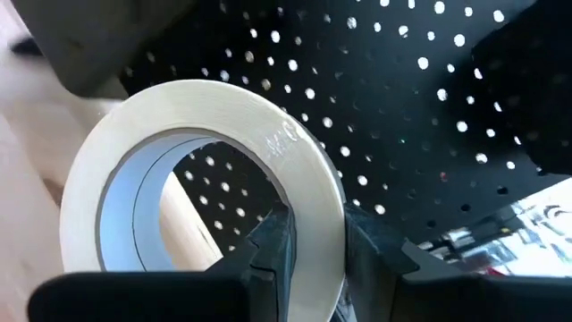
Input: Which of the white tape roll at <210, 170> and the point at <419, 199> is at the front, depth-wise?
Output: point at <419, 199>
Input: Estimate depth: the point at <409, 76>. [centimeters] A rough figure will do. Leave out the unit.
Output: 20
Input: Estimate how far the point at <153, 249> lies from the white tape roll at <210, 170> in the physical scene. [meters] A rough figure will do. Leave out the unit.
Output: 0.12
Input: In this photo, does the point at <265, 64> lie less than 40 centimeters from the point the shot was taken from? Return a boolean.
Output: true
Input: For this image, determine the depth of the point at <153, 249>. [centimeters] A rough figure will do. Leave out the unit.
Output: 13
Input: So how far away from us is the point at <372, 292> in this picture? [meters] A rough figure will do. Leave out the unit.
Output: 0.07
